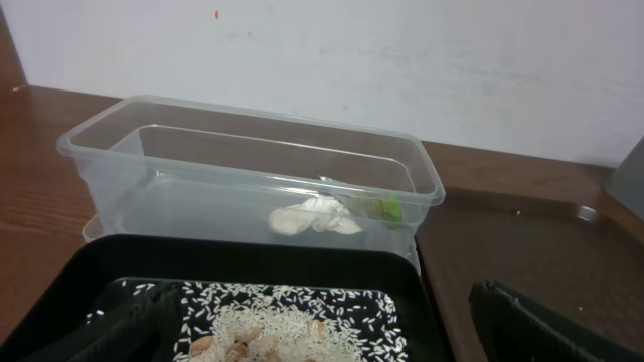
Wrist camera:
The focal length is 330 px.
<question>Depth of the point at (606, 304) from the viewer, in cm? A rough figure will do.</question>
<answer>~32 cm.</answer>
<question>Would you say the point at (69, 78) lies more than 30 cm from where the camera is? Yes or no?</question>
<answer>Yes.</answer>
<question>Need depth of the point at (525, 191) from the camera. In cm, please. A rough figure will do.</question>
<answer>~50 cm.</answer>
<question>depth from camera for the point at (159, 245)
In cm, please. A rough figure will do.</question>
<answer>~26 cm.</answer>
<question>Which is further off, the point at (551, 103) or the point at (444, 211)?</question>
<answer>The point at (551, 103).</answer>
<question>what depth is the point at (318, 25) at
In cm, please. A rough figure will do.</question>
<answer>~51 cm.</answer>
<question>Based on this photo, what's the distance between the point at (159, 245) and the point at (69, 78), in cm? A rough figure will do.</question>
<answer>~50 cm.</answer>
